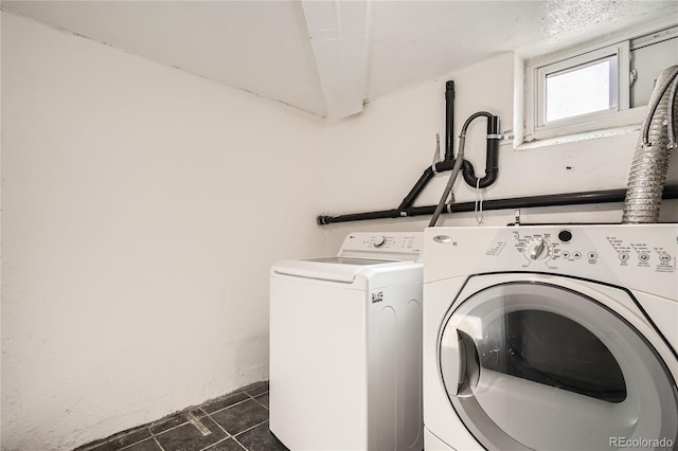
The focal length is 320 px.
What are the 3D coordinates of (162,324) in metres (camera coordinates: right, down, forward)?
(-0.90, 0.50, 1.60)

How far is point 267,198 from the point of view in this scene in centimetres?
203

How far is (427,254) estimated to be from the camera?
3.43 feet

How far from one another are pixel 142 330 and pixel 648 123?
2122 mm

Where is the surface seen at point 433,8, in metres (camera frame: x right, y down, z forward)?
(0.38, -0.88, 1.27)

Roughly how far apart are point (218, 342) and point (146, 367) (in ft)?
1.18

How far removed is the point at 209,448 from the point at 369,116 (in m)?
2.02

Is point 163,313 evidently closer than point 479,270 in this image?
No

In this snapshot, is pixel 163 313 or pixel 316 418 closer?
pixel 316 418

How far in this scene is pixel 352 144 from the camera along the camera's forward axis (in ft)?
7.29

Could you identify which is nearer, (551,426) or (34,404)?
(551,426)

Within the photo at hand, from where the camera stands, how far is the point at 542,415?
85cm

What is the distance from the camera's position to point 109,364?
1.44m

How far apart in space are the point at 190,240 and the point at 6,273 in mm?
687

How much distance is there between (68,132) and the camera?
53.4 inches

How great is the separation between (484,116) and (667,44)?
711 mm

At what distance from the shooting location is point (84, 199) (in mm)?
1387

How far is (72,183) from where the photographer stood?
136cm

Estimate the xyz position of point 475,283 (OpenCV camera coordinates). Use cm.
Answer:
(40, 17, 92)

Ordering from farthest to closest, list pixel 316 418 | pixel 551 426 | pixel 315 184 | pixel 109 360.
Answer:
pixel 315 184
pixel 109 360
pixel 316 418
pixel 551 426

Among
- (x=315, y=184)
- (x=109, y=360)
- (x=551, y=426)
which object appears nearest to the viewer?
(x=551, y=426)

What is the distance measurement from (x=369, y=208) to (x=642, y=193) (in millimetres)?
1332

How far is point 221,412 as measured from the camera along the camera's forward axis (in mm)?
1651
